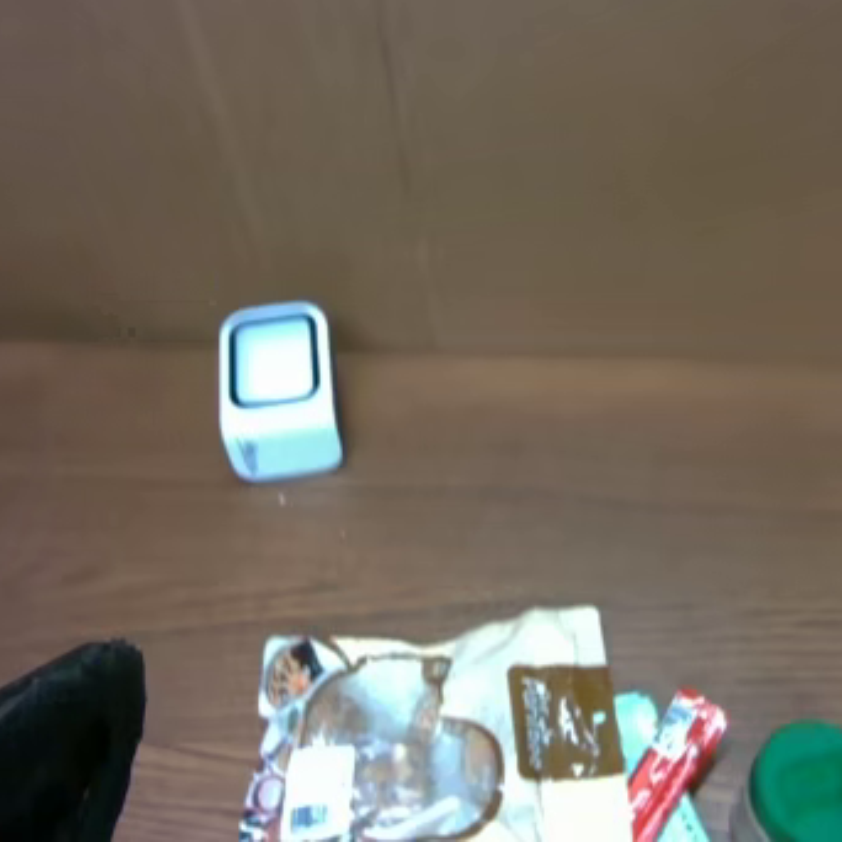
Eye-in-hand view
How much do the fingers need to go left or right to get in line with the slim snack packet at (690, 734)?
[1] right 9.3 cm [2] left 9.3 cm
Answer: 1
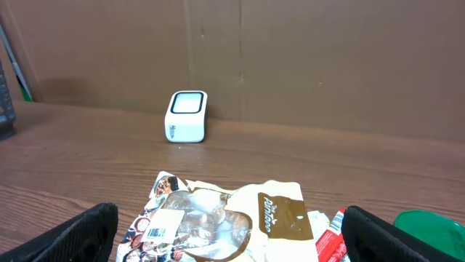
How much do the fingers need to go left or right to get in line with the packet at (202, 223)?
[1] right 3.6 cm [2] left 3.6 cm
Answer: 2
